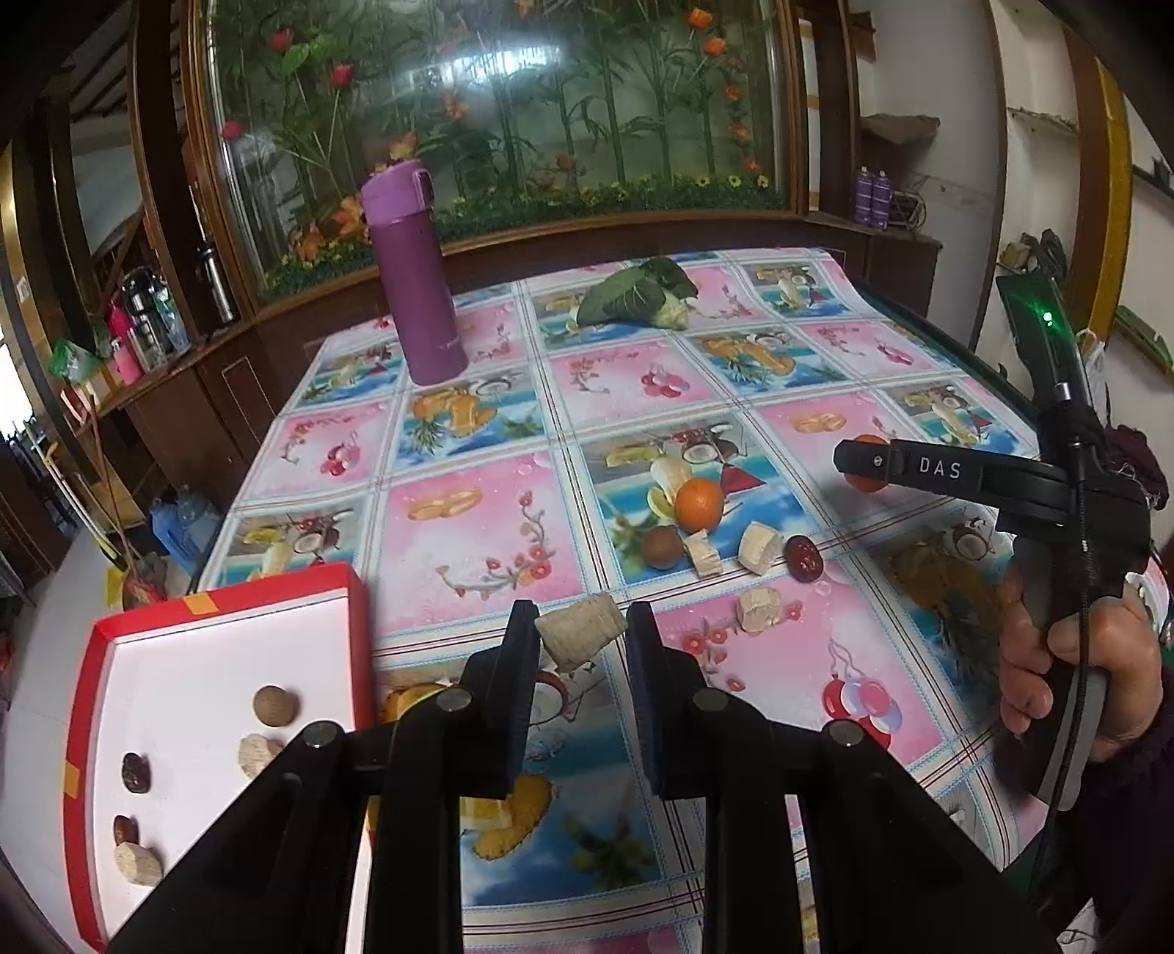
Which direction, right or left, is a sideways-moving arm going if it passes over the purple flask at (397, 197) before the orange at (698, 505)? right
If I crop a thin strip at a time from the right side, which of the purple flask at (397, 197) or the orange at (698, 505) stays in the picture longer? the purple flask
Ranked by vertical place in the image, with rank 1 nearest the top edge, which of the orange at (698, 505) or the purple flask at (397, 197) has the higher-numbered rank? the orange
